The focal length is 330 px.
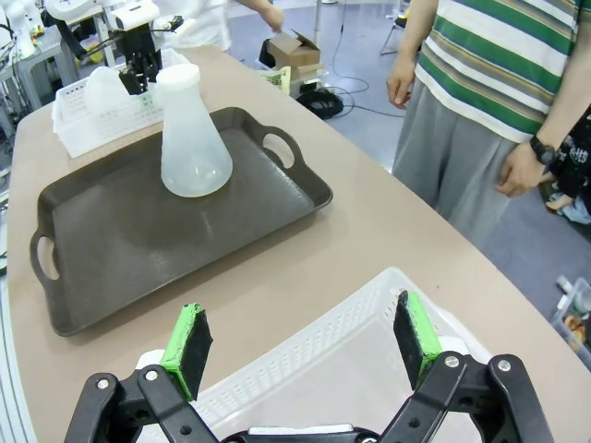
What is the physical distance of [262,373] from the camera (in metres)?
0.26

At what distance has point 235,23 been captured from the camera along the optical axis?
12.025ft

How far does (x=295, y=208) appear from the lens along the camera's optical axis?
445 mm

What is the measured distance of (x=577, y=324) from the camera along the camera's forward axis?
114.3 centimetres

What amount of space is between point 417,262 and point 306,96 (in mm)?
2085

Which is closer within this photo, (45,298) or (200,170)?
(45,298)

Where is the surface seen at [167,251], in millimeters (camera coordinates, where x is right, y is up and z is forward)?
(-161, -27, 396)

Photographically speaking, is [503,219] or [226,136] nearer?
[226,136]

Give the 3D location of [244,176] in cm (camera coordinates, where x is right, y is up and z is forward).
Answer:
(-7.6, 7.8, 48.2)

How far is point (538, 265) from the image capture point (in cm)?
141.7

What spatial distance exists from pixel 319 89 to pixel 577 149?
184.1 cm

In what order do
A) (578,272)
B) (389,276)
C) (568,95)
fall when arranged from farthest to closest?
(578,272), (568,95), (389,276)

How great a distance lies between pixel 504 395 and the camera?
0.07 m

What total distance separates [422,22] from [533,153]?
0.40m

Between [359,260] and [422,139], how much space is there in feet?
1.74

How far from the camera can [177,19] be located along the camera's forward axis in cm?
46.0

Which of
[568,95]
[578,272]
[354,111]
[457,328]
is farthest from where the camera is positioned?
[354,111]

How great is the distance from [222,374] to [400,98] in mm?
747

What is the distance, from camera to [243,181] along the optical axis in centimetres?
47.6

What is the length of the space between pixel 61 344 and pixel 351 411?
335mm

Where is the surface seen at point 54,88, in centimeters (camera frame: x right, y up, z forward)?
(-203.3, 119.5, 210.7)

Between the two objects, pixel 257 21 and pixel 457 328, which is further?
pixel 257 21

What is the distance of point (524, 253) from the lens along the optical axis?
57.69 inches
